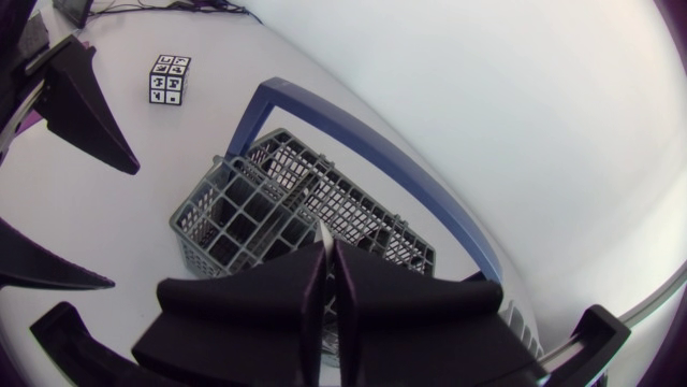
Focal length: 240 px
### I need the actual distance from the small black-and-white marker cube at (170, 79) to the point at (283, 354), not the on-screen one. Use inches. Number only.
15.5

### Can you tell me which is farther away, the small black-and-white marker cube at (170, 79) or the point at (507, 147)?
point at (507, 147)

### What distance separates the point at (452, 231) from the camera? Use inches. Number only.
4.9

### Between the point at (487, 70) and the point at (282, 13), how much farther out is the latter? Use inches. Number only.
6.8

### Distance between the point at (268, 38) and the point at (452, 231) please
Use inches. Number only.
27.6

### Tell me how far into the scene the point at (527, 252) sits, measured from the camera. Use inches. Number only.
21.9

